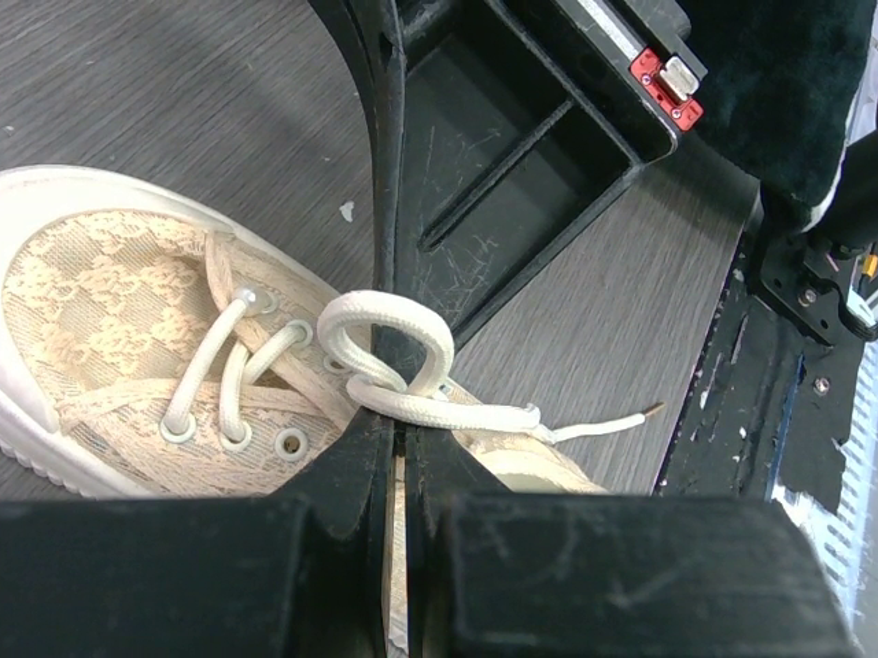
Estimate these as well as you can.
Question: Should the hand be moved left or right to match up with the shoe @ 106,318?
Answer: left

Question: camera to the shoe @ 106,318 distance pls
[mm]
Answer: 169 mm

